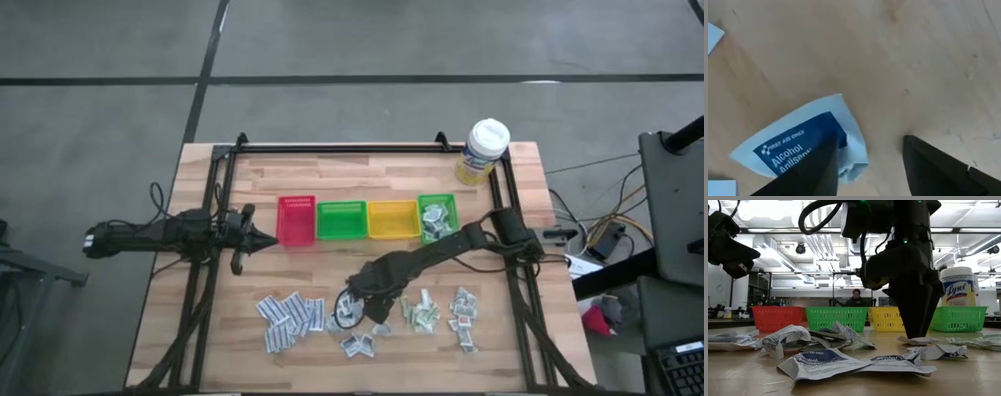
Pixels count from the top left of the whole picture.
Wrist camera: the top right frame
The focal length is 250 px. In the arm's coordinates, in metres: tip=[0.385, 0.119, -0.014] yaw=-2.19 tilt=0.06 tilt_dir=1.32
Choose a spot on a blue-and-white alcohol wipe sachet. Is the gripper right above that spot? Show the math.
Blue-and-white alcohol wipe sachet: pixel (803, 145)
Going straight down, the gripper lands at: (878, 150)
Gap right in the image: about -0.032 m
Gap up in the image: about 0.003 m
Image right, in the arm's axes = (cos(yaw), sin(yaw)) = (cos(-2.19), sin(-2.19)) = (-0.580, -0.814)
Image up, in the arm's axes = (-sin(yaw), cos(yaw)) = (0.814, -0.580)
Move = gap right * image right + gap up * image up = -0.032 * (-0.580, -0.814) + 0.003 * (0.814, -0.580) = (0.021, 0.024) m
Goal = tip + move = (0.385, 0.119) + (0.021, 0.024) = (0.406, 0.143) m
Distance to move = sqrt(0.021^2 + 0.024^2) = 0.032 m
Lined up (within 0.02 m)? 0.032 >= 0.02, so no
